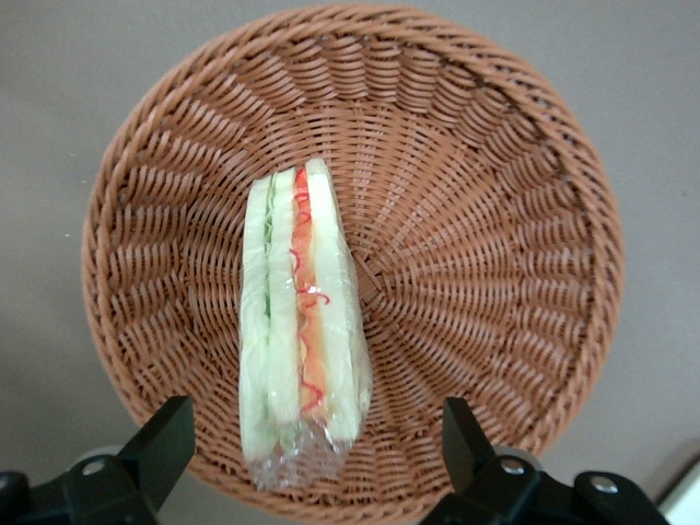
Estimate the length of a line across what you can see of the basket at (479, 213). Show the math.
True size ≈ 29.0 cm
Edges: (115, 387), (583, 134)
Size in the image = √((583 - 115)² + (387 - 134)²) = 532 px
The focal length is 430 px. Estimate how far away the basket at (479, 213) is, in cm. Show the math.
Distance from the camera = focal length · true size / size in the image = 430 · 29.0 / 532 = 23.4 cm
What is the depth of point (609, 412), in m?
0.304
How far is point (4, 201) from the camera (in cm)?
27.7
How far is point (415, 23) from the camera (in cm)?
20.0
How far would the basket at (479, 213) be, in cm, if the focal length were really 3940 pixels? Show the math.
Distance from the camera = focal length · true size / size in the image = 3940 · 29.0 / 532 = 214.8 cm
